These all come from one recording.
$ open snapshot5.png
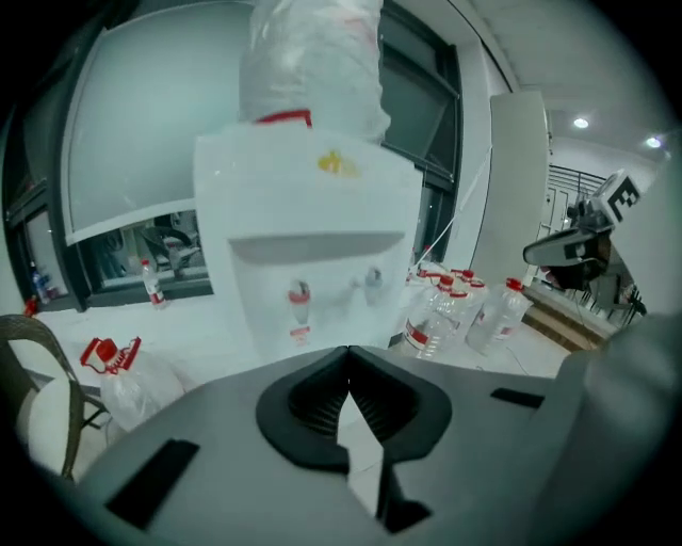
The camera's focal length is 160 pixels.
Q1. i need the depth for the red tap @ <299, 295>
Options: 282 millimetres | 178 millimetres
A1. 178 millimetres

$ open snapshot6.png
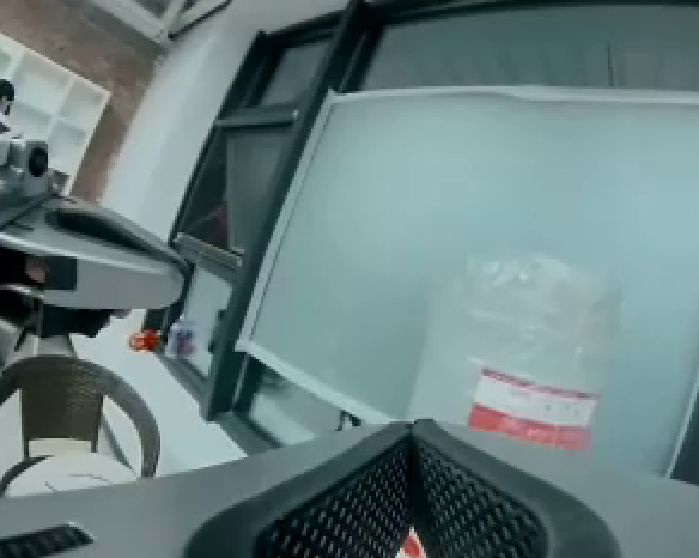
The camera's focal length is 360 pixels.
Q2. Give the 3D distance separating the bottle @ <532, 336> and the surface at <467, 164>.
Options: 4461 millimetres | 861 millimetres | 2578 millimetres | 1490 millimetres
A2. 861 millimetres

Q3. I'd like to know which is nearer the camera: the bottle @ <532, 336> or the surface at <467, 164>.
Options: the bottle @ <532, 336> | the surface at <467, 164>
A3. the bottle @ <532, 336>

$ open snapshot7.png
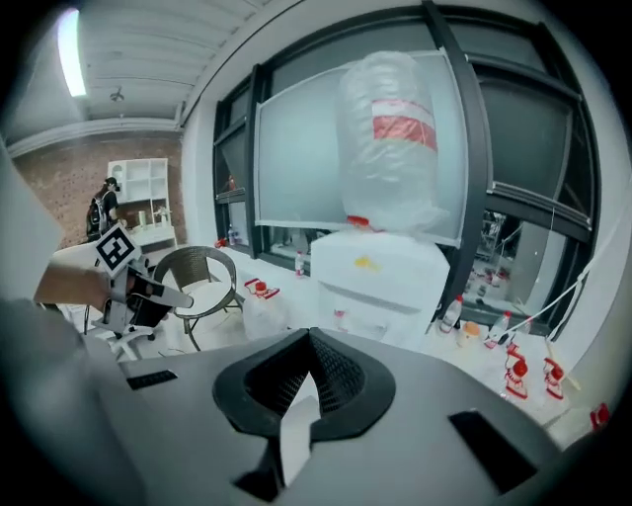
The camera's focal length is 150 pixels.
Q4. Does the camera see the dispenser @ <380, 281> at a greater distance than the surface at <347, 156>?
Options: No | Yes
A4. No

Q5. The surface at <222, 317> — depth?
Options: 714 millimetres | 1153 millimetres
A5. 1153 millimetres

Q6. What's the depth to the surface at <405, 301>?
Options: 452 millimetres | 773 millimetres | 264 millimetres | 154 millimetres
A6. 264 millimetres

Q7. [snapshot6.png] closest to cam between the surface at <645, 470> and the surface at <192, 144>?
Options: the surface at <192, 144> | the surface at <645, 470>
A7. the surface at <645, 470>

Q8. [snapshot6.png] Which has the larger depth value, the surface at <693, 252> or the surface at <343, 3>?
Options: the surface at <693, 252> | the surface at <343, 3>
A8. the surface at <343, 3>

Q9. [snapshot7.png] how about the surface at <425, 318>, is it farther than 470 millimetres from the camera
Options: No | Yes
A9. No

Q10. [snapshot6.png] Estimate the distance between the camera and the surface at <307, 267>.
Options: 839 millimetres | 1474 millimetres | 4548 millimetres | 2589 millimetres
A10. 1474 millimetres

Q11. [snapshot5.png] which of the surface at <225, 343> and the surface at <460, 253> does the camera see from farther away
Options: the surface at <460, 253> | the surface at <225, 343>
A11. the surface at <460, 253>

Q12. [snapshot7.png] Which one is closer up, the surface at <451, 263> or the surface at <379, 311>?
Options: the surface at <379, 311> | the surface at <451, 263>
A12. the surface at <379, 311>

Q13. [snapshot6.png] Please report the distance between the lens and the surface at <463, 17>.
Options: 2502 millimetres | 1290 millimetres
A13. 1290 millimetres

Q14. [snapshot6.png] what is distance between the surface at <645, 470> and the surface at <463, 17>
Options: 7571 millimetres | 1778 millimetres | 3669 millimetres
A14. 1778 millimetres

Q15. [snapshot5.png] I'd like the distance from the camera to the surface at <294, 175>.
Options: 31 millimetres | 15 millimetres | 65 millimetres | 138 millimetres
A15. 138 millimetres

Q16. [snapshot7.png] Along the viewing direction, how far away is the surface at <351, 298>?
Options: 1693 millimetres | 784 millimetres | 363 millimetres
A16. 363 millimetres

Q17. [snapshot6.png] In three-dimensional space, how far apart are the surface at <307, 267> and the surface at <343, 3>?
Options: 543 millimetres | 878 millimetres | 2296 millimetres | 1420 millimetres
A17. 1420 millimetres

